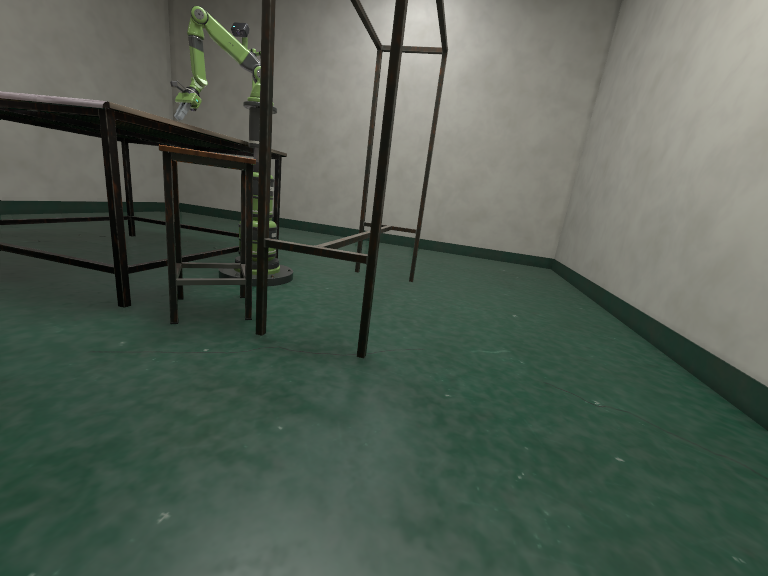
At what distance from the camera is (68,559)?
0.487 m

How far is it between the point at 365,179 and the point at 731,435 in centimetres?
208.8

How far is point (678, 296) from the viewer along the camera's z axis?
1.582m

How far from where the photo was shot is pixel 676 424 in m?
1.023

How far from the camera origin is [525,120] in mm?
3438

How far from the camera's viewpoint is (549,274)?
3368 millimetres

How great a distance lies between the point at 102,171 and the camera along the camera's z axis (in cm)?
363.0

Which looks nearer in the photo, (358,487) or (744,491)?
(358,487)

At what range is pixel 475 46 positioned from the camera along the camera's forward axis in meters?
3.387

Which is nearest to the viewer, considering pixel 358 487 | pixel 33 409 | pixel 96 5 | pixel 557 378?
pixel 358 487

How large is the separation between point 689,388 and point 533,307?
90.2 cm

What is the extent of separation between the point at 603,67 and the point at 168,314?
4.149 meters

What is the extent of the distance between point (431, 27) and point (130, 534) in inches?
170.69

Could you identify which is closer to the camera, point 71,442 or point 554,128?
point 71,442

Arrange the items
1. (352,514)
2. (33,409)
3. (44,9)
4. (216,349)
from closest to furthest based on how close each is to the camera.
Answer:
1. (352,514)
2. (33,409)
3. (216,349)
4. (44,9)

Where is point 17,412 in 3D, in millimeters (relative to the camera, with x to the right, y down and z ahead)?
(-824, 280, 746)

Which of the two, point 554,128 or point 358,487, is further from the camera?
point 554,128

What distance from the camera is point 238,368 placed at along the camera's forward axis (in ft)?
3.367

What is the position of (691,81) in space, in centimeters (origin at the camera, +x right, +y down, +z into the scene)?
(165.4, -111.0, 178.6)

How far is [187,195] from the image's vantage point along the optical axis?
14.997ft

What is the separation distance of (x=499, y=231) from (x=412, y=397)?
316.8 cm

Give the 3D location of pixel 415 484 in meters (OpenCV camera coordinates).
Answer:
(0.065, 0.408, 0.690)

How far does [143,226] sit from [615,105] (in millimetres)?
4345
